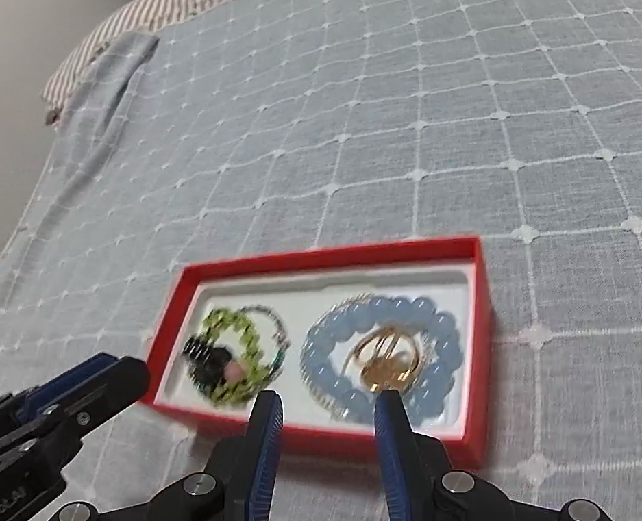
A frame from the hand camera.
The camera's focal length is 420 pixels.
[request] Depth check: is the spot at pixel <506, 490> in front of the spot at pixel <460, 187> from the camera's point of view? (Y/N)
[reply] Y
[request] i need the depth for the spot at pixel <105, 235>
[reply] 50.2 cm
[request] Is the distance from the camera to the spot at pixel <188, 59> smaller than the distance from the camera to the spot at pixel <618, 65>? (Y/N)
[reply] N
[request] Tell me how far into the scene the spot at pixel <307, 308> sits, measured from the camera.
[reply] 21.9 cm
[request] Estimate the distance between the camera and the spot at pixel <584, 315>.
[reply] 18.5 cm
